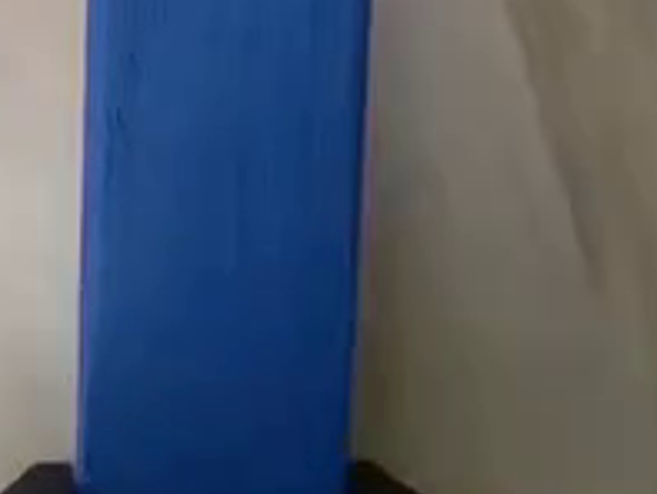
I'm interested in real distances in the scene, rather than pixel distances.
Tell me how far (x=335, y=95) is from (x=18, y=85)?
0.135 ft

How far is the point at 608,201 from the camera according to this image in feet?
0.393

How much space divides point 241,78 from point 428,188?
0.102ft

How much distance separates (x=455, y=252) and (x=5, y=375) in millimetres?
50

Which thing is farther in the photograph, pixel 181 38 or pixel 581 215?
pixel 581 215

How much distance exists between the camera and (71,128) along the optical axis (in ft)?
0.387

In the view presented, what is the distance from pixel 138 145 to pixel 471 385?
46 millimetres

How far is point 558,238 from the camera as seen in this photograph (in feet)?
0.392

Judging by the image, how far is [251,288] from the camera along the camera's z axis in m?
0.095

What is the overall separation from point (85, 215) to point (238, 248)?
0.54 inches

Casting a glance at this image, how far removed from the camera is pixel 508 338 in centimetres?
11.9

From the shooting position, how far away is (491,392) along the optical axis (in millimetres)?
118

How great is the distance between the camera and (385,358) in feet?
0.388

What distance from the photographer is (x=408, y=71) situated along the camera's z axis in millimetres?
120

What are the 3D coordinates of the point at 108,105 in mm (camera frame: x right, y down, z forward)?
(-19, -12, 93)

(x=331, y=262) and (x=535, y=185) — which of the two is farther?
(x=535, y=185)

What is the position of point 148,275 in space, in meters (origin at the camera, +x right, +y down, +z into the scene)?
(-0.016, 0.002, 0.094)

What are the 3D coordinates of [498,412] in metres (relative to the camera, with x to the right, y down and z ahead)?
(0.017, 0.017, 0.118)

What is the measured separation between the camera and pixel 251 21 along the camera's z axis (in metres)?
0.095

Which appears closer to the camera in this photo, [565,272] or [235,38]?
[235,38]
